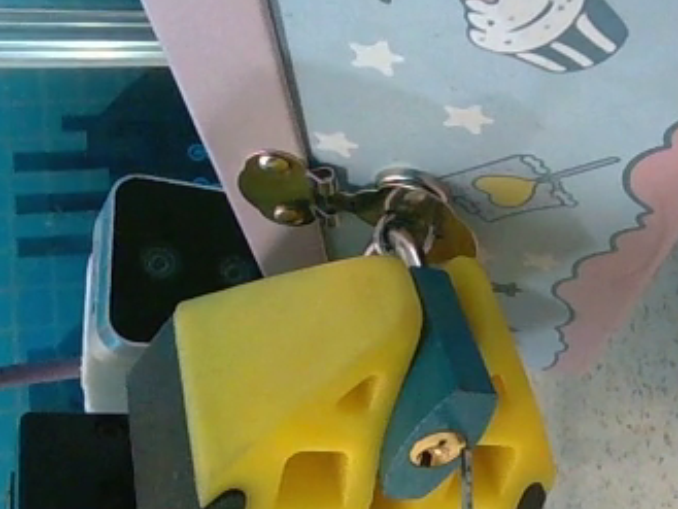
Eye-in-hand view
Query: Could you tell me how far apart pixel (369, 1) and pixel (248, 262) really are (millimetres)? Digits only.
Result: 111
Query: Could you tell me how far apart pixel (656, 308) and pixel (629, 217) really are (millimetres)? Digits only.
Result: 124
Query: Could you tell me how far apart pixel (522, 479) and pixel (363, 450) really are (millimetres)? Digits only.
Result: 28
Query: Distance from camera: which is greater, pixel (629, 217) or pixel (656, 308)?
Result: pixel (656, 308)
Query: At what distance from the camera does pixel (363, 450) appear (millimetres)? Digits only.
Result: 111
Query: In this picture, how far from the camera is pixel (248, 262) (millimetres)? Digits only.
Result: 200
